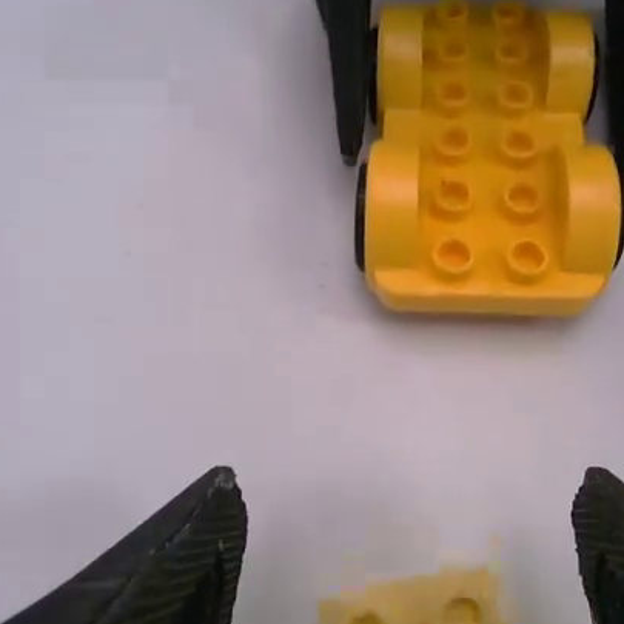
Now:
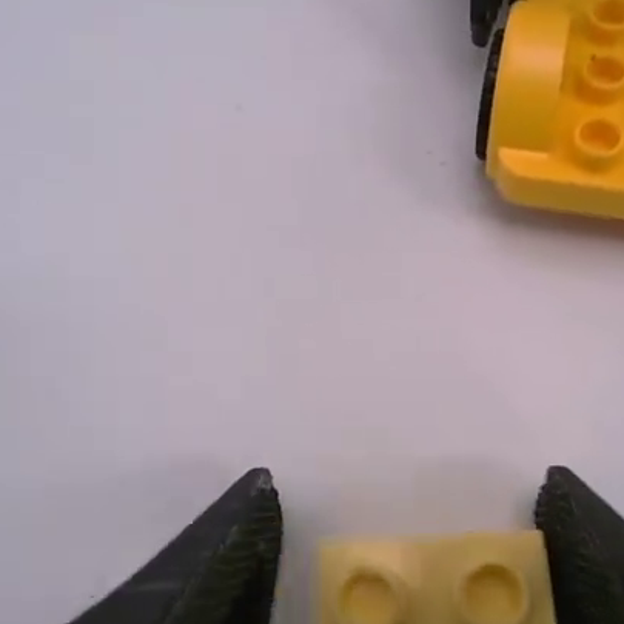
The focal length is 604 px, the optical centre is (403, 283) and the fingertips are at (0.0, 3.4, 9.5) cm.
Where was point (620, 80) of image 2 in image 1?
[465, 202]
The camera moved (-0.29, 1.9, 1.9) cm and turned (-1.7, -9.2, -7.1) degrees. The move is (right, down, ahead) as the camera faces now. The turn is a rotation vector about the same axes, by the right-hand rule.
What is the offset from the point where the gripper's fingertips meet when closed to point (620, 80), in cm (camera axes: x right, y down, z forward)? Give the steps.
Same point in image 1: (465, 202)
Lens distortion: small
Without the rotation = (465, 202) rotated by (1.7, 9.2, 7.1) degrees = (577, 196)
Disparity in y = 196 - 80 = 116 px
Pixels from centre = 196 - 283 = -87 px
Depth = (focal length × move down - pixels from centre × move ahead) / disparity = (604 × 1.9 - (-87) × 1.9) / 116 = (1147.6 - (-165.3)) / 116 = 1312.9 / 116 = 11.3 cm
Right of the camera = (x - centre x) × depth / focal length = (620 - 403) × 11.3 / 604 = 4.1 cm
Down from the camera = (y - centre y) × depth / focal length = (80 - 283) × 11.3 / 604 = -3.8 cm
Offset = (right, down, depth) - fingertips = (4.1, -3.8, 11.3) - (0.0, 3.4, 9.5) = (4.1, -7.2, 1.8) cm
If I closed now, would that point be between the fingertips? no
